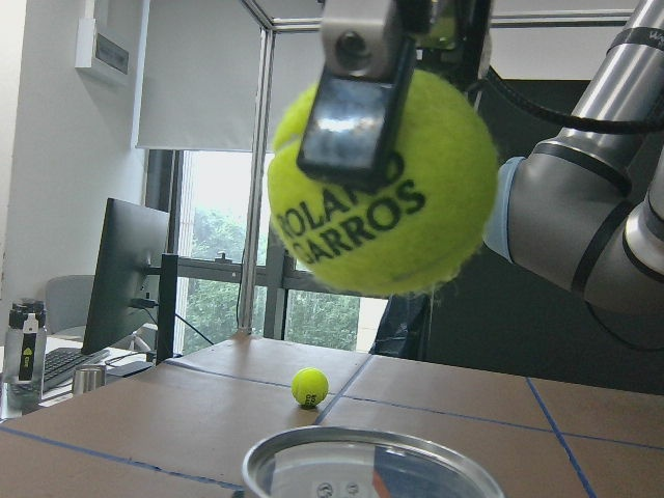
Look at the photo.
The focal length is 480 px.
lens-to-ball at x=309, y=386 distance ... 33.6 inches
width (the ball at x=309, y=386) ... 2.6 inches
